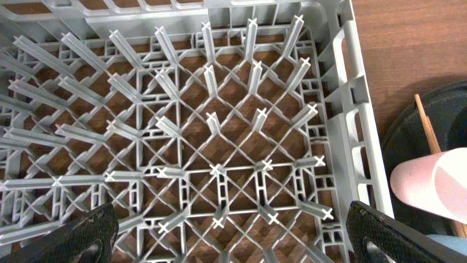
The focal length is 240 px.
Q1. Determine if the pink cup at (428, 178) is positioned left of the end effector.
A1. No.

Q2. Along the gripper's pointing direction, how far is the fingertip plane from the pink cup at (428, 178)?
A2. 0.127 metres.

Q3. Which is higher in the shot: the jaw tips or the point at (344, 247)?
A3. The jaw tips.

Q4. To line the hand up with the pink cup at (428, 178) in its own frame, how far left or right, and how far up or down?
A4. Right: 0.203 metres, then down: 0.078 metres.

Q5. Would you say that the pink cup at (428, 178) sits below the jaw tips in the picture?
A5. No.

